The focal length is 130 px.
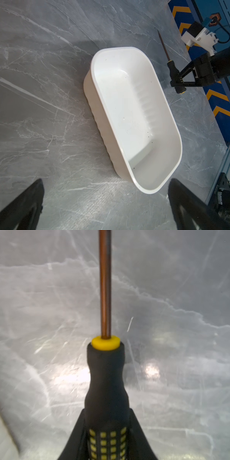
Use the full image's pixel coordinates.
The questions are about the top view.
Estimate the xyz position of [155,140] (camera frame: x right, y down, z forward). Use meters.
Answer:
(0.104, 0.060, 0.338)

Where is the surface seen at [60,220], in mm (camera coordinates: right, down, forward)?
(-80, 145, 188)

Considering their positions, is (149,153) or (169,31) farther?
(169,31)

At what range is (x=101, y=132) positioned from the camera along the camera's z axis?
0.808ft

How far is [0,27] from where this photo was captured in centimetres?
19.1

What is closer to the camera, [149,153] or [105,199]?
[105,199]

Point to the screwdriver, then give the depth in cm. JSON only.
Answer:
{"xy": [173, 71], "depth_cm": 38.5}

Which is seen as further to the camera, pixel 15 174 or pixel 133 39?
pixel 133 39

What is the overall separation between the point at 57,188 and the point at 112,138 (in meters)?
0.111

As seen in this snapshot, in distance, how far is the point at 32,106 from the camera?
195mm

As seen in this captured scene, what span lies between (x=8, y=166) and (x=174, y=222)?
1.217 ft

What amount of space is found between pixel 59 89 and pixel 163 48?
41.4cm

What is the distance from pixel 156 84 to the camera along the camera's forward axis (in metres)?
0.300

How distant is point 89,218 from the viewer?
0.212 metres

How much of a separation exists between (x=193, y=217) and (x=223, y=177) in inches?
23.15

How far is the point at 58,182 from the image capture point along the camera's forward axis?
7.70 inches

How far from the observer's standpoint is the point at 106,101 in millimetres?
277

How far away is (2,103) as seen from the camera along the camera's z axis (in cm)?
17.4

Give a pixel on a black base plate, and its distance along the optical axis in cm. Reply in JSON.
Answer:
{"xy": [214, 192], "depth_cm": 45.9}
